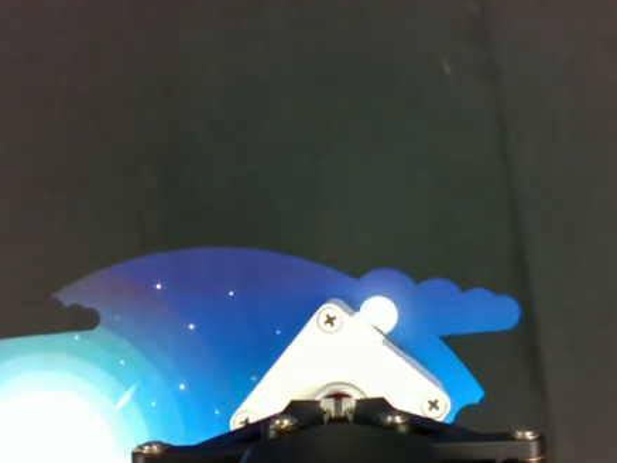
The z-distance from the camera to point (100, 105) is 387 mm.
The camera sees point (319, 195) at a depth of 371 mm.
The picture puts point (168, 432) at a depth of 371 mm.
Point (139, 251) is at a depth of 379 mm.
